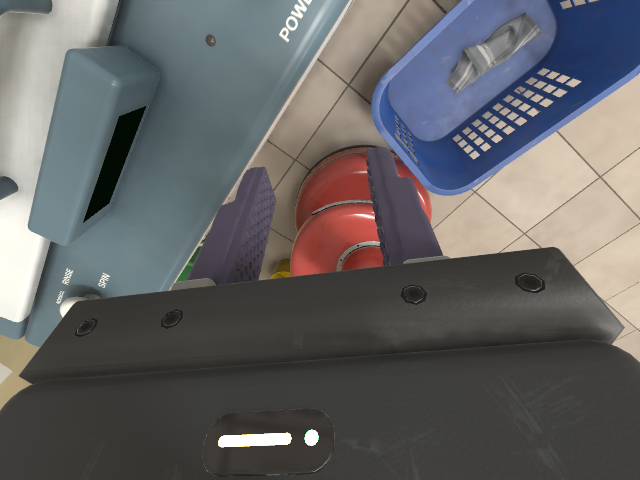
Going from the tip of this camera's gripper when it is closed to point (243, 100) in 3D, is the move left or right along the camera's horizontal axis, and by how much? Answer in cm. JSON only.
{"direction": "left", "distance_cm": 4.5}

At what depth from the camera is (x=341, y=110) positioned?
1.01 m

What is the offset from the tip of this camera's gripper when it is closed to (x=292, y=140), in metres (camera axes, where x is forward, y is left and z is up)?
(0.925, 0.094, 0.312)

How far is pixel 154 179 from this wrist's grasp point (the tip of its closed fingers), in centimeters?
13.4

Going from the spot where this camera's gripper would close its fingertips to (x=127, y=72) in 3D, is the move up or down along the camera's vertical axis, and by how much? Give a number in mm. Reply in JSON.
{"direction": "up", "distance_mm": 52}

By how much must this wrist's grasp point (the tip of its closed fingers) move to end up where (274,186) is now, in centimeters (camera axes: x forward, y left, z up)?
(102.3, 17.0, 17.1)

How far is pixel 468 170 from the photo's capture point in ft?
2.90

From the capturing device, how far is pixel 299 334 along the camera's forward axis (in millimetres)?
58

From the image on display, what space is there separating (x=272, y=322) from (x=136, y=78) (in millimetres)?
160

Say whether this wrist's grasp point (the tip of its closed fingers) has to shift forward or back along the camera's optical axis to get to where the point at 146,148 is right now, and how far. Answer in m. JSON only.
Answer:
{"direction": "forward", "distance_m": 0.056}

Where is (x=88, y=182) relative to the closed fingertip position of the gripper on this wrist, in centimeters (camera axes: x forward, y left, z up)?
(2.4, 12.8, 0.1)

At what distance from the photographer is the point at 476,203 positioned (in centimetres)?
117.8

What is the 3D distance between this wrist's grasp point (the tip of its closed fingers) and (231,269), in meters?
0.07

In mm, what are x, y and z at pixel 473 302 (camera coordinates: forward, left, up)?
(56, -28, -11)

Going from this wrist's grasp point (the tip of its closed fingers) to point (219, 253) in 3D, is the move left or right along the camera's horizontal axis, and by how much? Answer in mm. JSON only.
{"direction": "left", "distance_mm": 32}

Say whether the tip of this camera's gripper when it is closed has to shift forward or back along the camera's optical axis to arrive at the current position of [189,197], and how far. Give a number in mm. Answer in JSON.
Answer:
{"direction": "forward", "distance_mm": 75}

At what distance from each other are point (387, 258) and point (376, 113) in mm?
752

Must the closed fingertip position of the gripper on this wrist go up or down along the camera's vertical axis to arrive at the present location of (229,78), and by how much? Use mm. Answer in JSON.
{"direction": "up", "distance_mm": 63}

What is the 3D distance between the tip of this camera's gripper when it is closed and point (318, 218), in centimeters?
58.0

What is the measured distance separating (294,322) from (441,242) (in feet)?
4.33
